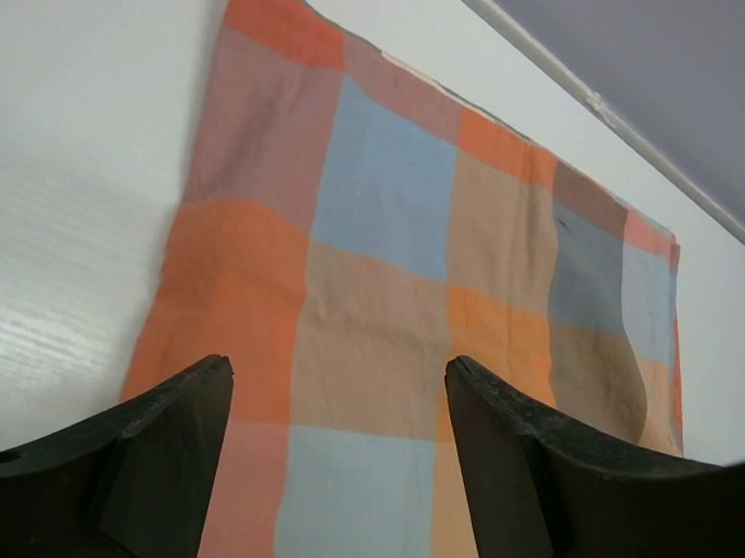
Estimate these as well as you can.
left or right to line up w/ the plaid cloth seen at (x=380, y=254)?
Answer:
right
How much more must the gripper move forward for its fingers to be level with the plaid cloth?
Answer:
~13.9cm
